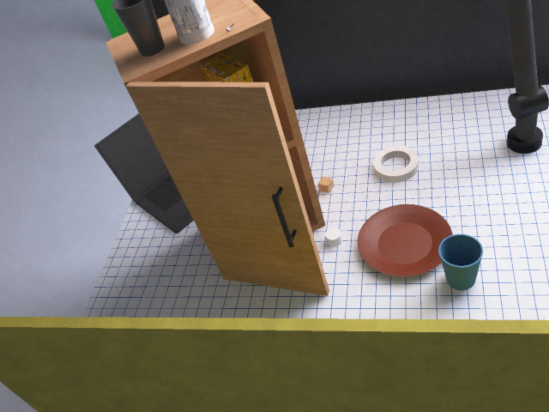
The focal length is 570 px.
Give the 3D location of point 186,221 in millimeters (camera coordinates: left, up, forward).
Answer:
(237, -43, 1526)

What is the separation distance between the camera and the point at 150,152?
164.0 centimetres

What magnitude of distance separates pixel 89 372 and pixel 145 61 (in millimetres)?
576

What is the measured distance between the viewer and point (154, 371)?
99.6cm

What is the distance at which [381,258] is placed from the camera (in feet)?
4.25

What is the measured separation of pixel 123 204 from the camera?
288.6 cm

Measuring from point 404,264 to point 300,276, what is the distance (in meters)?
0.24

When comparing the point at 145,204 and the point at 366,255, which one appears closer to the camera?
the point at 366,255

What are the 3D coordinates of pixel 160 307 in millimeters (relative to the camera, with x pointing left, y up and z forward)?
(273, -244, 1362)

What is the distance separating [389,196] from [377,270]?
0.752 feet

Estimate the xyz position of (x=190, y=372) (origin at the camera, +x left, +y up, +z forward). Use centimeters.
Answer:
(14.4, -28.5, 97.6)

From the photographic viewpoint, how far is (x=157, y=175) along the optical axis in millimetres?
1666

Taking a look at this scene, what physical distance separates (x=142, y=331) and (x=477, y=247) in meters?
0.69

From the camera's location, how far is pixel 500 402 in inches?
34.79

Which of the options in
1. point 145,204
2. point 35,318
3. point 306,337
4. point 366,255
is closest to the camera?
point 306,337

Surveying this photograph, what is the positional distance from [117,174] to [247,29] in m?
0.74

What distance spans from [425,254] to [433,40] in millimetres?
655

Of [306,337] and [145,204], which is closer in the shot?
[306,337]

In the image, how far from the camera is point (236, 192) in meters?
1.09

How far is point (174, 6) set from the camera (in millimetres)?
969

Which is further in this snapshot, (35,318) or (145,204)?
(145,204)

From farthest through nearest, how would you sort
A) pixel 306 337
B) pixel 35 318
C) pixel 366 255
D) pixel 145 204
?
pixel 145 204 → pixel 366 255 → pixel 35 318 → pixel 306 337

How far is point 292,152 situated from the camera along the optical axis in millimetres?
1295
